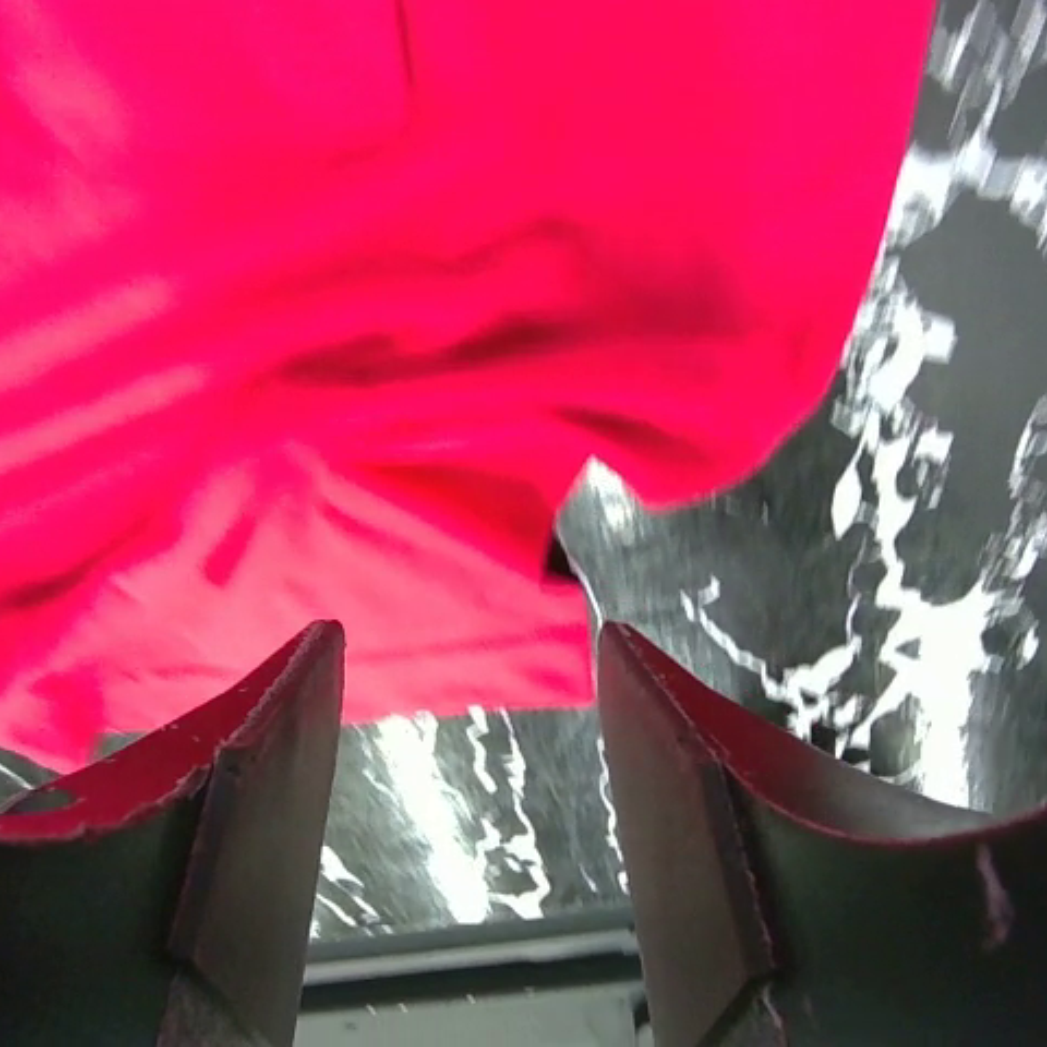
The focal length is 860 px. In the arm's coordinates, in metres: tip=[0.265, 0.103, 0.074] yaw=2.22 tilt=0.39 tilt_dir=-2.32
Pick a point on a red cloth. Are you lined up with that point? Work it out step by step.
Red cloth: pixel (210, 326)
Where the gripper would land: (488, 485)
Gap right in the image ≈ -0.061 m
Gap up in the image ≈ 0.039 m
Image right, in the arm's axes = (cos(yaw), sin(yaw)) = (cos(2.22), sin(2.22)) = (-0.605, 0.797)
Image up, in the arm's axes = (-sin(yaw), cos(yaw)) = (-0.797, -0.605)
Move = gap right · image right + gap up · image up = -0.061 · (-0.605, 0.797) + 0.039 · (-0.797, -0.605) = (0.006, -0.072) m
Goal = tip + move = (0.265, 0.103) + (0.006, -0.072) = (0.271, 0.031) m
Distance to move = √(0.006² + (-0.072)²) = 0.072 m
Lined up (within 0.02 m)? 0.072 ≥ 0.02, so no
